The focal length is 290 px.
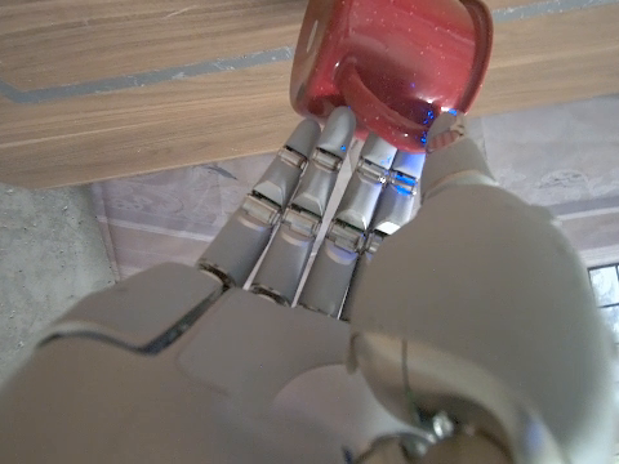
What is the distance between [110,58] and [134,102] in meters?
0.07

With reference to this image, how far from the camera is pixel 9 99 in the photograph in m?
0.32

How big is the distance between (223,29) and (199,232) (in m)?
0.36

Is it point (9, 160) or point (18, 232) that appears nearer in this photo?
point (9, 160)

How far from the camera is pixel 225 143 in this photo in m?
0.49

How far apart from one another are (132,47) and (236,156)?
28.1cm

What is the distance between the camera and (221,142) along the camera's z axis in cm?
48.2

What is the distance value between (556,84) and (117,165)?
746mm

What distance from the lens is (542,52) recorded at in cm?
36.6

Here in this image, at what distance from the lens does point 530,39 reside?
33.6 centimetres

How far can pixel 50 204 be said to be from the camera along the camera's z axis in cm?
59.3

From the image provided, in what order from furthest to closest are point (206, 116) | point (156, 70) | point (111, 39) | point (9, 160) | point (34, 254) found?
point (34, 254) > point (9, 160) > point (206, 116) > point (156, 70) > point (111, 39)

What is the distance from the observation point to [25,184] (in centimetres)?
53.0

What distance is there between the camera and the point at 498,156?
0.53m

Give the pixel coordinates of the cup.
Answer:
(392, 62)

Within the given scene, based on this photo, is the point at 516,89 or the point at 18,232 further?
the point at 18,232

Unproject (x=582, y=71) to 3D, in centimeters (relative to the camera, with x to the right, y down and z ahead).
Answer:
(43.0, -23.3, 42.7)

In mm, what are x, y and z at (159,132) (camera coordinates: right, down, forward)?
(-207, -128, 421)
